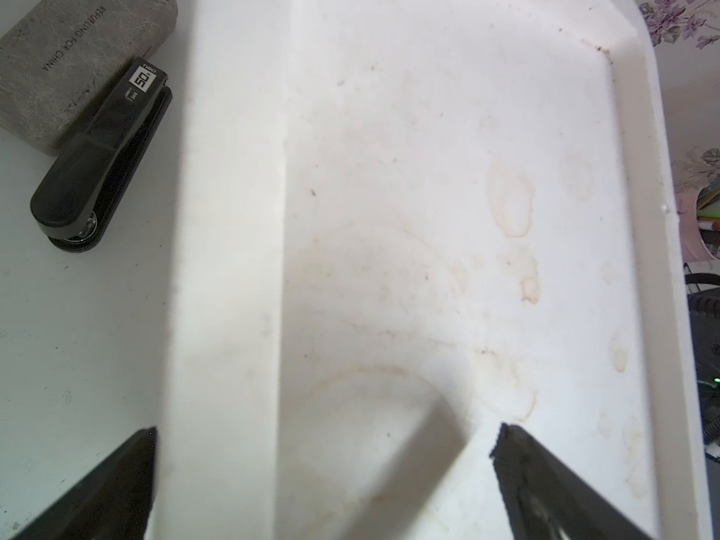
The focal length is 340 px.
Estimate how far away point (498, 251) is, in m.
0.118
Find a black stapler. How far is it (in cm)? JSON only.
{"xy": [76, 198], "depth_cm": 22.7}
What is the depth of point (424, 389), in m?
0.103
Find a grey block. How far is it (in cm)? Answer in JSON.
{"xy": [39, 83], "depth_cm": 24.8}
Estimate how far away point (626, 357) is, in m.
0.146
